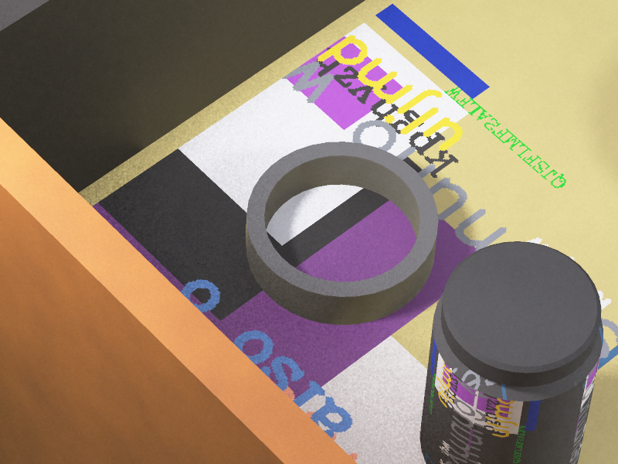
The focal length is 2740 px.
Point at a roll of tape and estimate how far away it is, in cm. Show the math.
Position in the image: (348, 172)
Edges: (246, 233), (436, 233)
Span in pixels = 436 - 246 = 190 px
Physical span ~ 9.2 cm
Distance = focal length * physical span / span in pixels = 2740 * 9.2 / 190 = 132.7 cm
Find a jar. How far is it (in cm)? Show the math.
Position in the image: (511, 359)
Edges: (430, 347), (597, 366)
Span in pixels = sqrt((597 - 430)**2 + (366 - 347)**2) = 168 px
Physical span ~ 7.3 cm
Distance = focal length * physical span / span in pixels = 2740 * 7.3 / 168 = 119.1 cm
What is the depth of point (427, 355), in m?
1.316
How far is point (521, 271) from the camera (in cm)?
120.1
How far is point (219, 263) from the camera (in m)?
1.344
